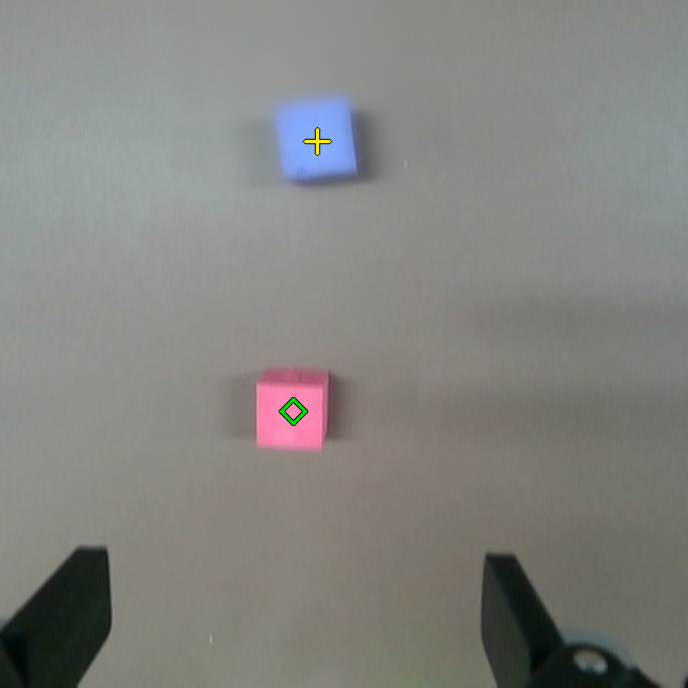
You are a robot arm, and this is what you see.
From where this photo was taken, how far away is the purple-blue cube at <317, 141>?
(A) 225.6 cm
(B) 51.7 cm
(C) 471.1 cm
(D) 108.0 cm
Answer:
B
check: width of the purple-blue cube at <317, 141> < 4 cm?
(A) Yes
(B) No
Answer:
B
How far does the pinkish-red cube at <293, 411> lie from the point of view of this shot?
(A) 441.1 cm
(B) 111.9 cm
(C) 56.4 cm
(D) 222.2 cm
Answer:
C
